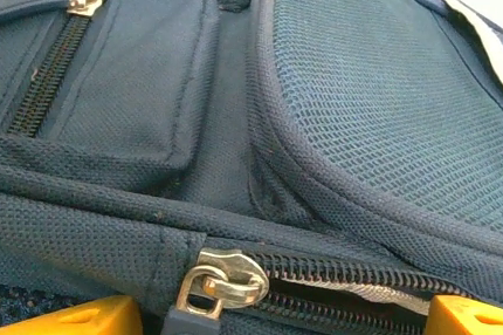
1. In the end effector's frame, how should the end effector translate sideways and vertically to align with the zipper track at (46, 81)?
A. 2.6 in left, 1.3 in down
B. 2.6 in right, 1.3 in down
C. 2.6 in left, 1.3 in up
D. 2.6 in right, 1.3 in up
C.
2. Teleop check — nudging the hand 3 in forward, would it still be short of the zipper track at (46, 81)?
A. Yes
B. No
B.
